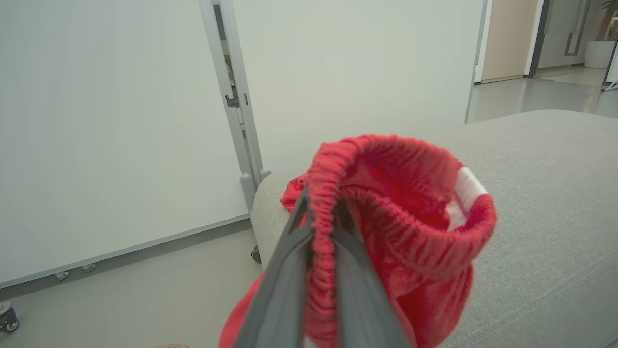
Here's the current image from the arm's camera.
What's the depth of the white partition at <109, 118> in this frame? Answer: 71.2 cm
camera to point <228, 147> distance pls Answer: 84.9 cm
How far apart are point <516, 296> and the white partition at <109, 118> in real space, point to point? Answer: 96.1 cm
